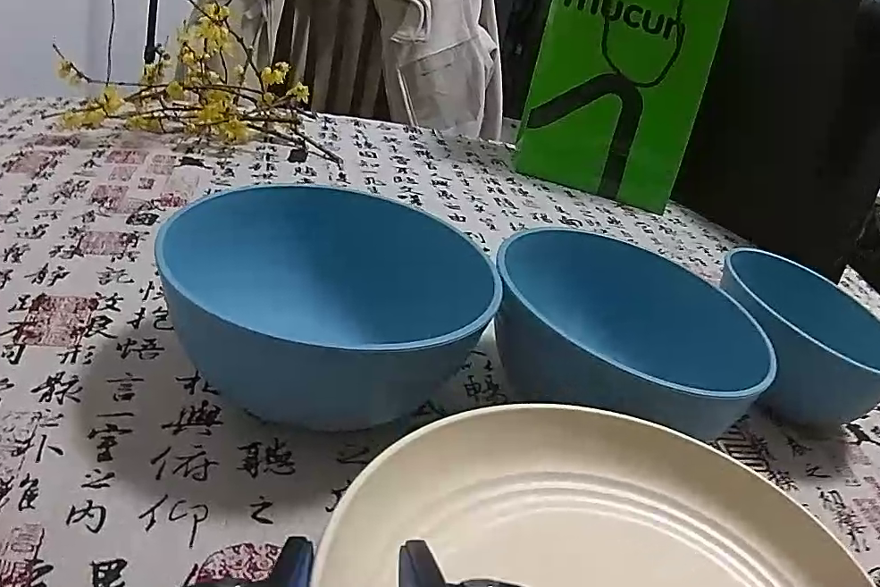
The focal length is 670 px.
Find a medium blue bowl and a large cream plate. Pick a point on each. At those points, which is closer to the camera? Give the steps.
Medium blue bowl: at (324, 306), depth ~ 35.7 cm
Large cream plate: at (578, 507), depth ~ 22.5 cm
Depths: 22.5 < 35.7
Closer to the camera: large cream plate
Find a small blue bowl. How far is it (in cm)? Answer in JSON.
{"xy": [841, 362], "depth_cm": 31.1}
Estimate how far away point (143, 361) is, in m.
0.327
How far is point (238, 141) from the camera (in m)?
0.619
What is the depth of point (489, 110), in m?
1.317
